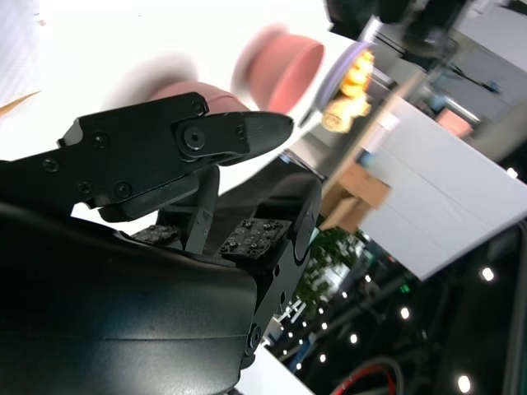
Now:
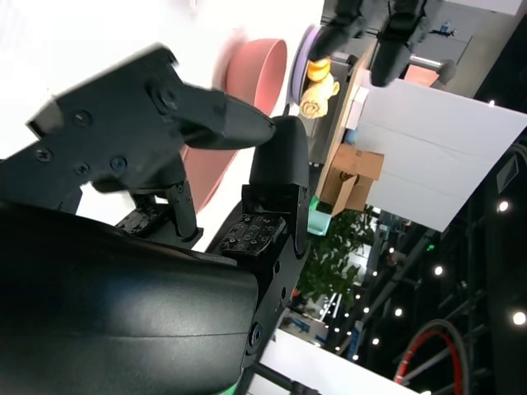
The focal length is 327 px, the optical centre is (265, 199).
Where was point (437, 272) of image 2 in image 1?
[404, 315]
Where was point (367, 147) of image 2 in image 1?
[378, 175]
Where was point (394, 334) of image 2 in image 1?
[341, 357]
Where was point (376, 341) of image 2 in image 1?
[323, 358]
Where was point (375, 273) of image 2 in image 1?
[344, 295]
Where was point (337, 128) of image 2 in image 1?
[355, 147]
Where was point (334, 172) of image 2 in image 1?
[338, 188]
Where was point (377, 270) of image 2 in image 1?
[348, 293]
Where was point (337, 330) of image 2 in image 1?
[290, 335]
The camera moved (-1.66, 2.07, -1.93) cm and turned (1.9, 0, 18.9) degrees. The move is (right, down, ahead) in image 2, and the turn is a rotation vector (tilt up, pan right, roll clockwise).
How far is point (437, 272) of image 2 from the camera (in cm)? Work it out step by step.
In image 1: (404, 315)
Lens distortion: small
Without the rotation = (404, 315) rotated by (-1.9, 0, -18.9) degrees = (438, 275)
Disparity in y = 275 - 272 = 3 px, too small to triangulate
Estimated depth ~ 395.4 cm
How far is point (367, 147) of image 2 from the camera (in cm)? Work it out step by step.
In image 1: (378, 175)
Lens distortion: small
Without the rotation = (378, 175) rotated by (-1.9, 0, -18.9) degrees = (366, 151)
Disparity in y = 151 - 147 = 4 px, too small to triangulate
Estimated depth ~ 177.1 cm
